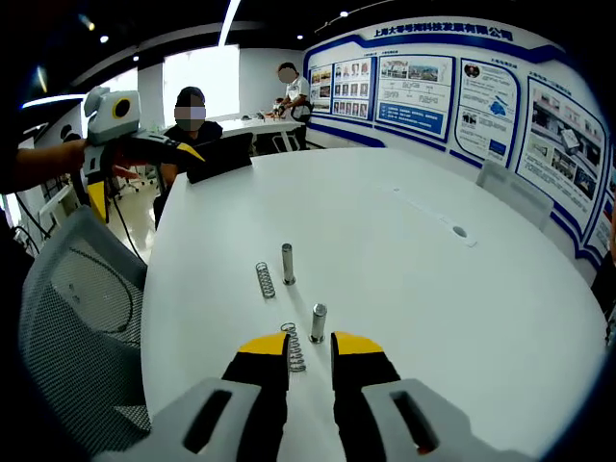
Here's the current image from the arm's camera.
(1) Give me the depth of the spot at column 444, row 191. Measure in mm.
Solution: From where the picture was taken, the spot at column 444, row 191 is about 563 mm away.
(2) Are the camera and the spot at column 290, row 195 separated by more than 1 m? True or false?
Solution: False
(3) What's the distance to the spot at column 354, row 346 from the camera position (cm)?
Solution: The camera sees the spot at column 354, row 346 at a depth of 8.4 cm.
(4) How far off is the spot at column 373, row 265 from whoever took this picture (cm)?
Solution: The camera is separated from the spot at column 373, row 265 by 28.7 cm.
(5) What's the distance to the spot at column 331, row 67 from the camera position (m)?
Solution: The spot at column 331, row 67 lies at roughly 2.789 m from the camera.
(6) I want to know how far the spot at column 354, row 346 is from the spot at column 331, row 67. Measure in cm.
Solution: The vector from the spot at column 354, row 346 to the spot at column 331, row 67 has a length of 423.6 cm.
